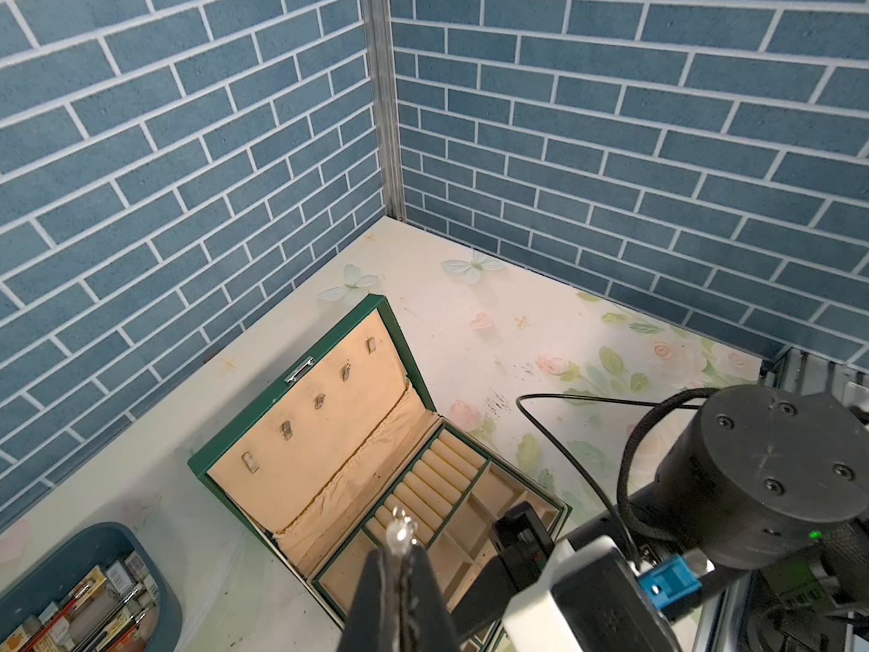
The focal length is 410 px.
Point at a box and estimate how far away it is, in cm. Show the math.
Location: (339, 449)
Opposite edges: (287, 565), (450, 424)
Size in the image = √((450 - 287)² + (565 - 424)²) = 216 px
Actual size ≈ 22.5 cm
Depth = focal length · actual size / size in the image = 410 · 22.5 / 216 = 42.7 cm
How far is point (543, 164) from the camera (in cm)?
66.4
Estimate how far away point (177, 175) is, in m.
0.548
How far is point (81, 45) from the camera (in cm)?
41.9
